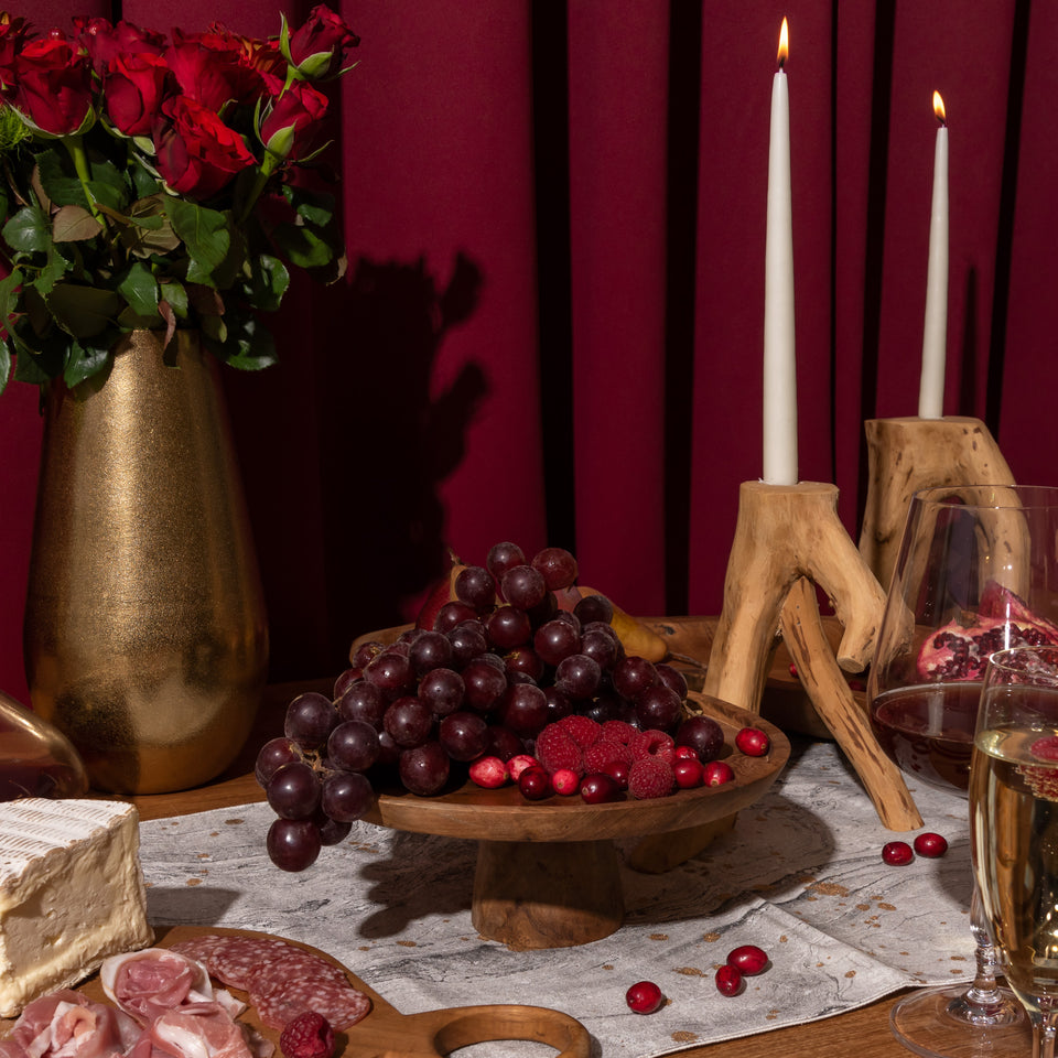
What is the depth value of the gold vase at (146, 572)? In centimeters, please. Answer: Roughly 113.2 cm
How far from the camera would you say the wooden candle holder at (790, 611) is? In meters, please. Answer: Roughly 1.171 m
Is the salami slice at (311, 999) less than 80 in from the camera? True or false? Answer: True
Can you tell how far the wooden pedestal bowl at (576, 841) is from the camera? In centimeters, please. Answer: Roughly 94.4 cm
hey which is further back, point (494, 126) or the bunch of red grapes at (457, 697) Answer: Point (494, 126)
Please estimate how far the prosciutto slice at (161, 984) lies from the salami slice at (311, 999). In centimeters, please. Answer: Roughly 7.0 cm
